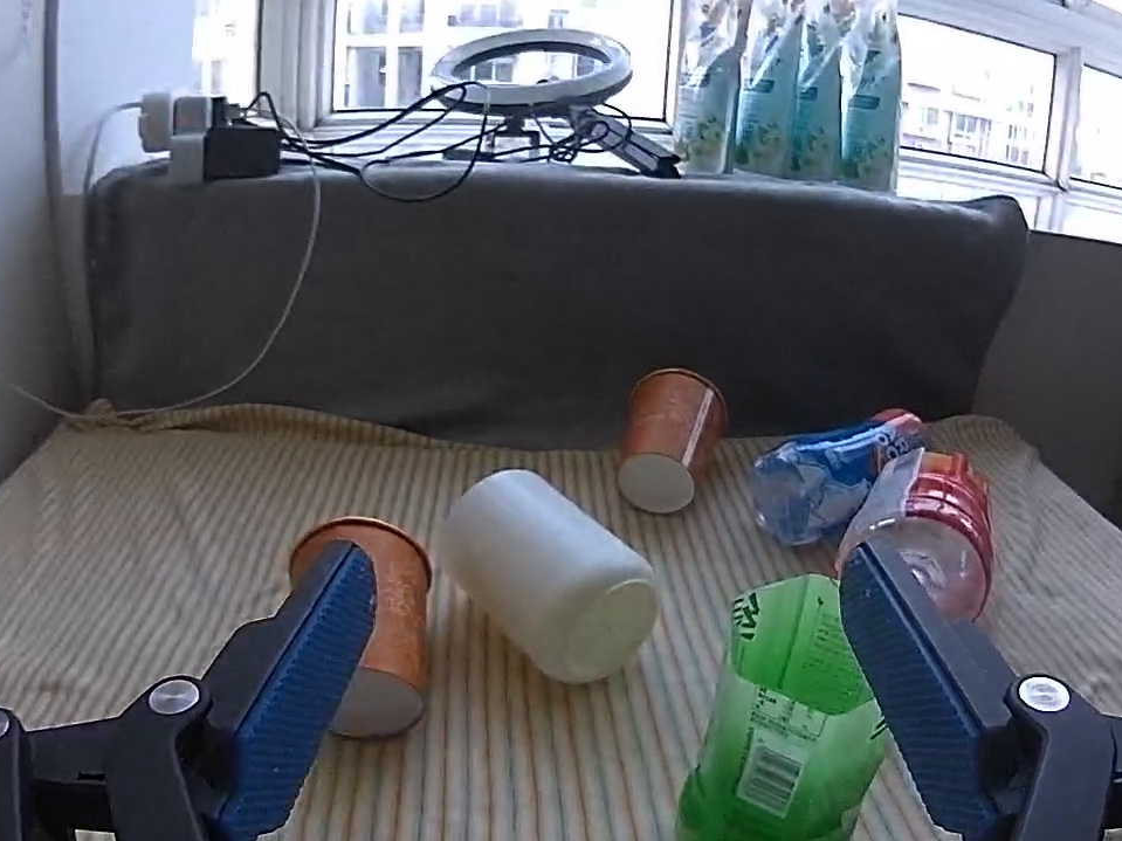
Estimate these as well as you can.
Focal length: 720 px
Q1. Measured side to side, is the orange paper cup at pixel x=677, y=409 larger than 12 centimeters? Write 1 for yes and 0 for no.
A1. 0

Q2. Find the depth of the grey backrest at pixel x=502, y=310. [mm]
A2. 548 millimeters

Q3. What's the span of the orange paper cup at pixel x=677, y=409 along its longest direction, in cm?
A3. 9.9 centimeters

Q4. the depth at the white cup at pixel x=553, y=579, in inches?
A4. 11.7 inches

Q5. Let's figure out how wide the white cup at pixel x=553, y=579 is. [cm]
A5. 6.5 centimeters

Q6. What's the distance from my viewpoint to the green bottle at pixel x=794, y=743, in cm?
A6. 17.0 centimeters

